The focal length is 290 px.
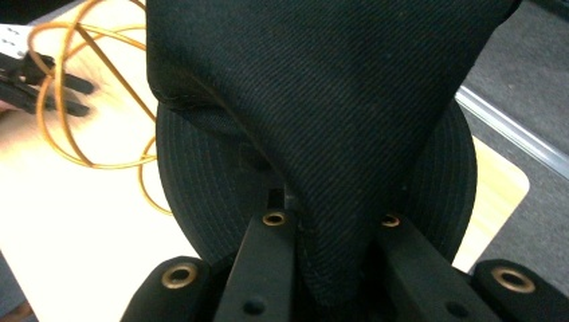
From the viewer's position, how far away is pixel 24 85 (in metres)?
0.408

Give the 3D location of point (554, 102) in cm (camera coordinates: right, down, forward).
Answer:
(109.4, -23.8, 116.5)

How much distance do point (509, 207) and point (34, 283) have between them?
650mm

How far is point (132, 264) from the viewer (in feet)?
1.262

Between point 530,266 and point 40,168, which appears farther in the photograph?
point 530,266

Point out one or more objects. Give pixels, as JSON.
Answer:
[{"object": "hat", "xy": [322, 101]}]

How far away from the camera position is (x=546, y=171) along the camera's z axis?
3.467 ft

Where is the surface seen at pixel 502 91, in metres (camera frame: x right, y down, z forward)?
(0.905, -0.289, 1.191)

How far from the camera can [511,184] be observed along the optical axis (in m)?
0.415

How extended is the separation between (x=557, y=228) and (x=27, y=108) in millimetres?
1434

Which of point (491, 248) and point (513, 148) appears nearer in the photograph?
point (491, 248)

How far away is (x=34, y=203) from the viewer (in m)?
0.422

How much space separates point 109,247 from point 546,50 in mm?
1734

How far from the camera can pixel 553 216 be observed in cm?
99.0

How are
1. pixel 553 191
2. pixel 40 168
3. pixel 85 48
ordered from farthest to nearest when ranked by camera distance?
pixel 553 191 > pixel 85 48 > pixel 40 168

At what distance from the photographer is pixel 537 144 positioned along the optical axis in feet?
3.611

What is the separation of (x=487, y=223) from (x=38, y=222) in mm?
628

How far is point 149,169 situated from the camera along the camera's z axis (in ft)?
1.428
